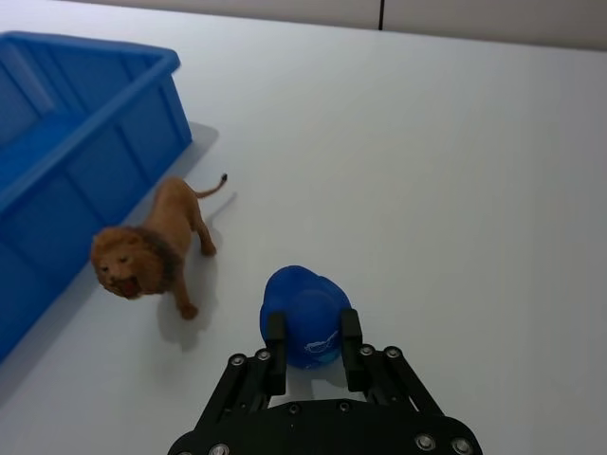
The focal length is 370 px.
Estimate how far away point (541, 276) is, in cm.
21.2
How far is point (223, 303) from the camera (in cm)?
21.5
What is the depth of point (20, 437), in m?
0.177
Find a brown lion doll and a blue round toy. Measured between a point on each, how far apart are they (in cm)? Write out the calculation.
Brown lion doll: at (137, 261), depth ≈ 16.1 cm
Blue round toy: at (310, 300), depth ≈ 16.9 cm
Offset across the image ≈ 7.7 cm
Depth offset = 16.9 − 16.1 = 0.8 cm
Total distance = √(offset across the image² + depth offset²) = √(7.7² + 0.8²) = 7.7 cm
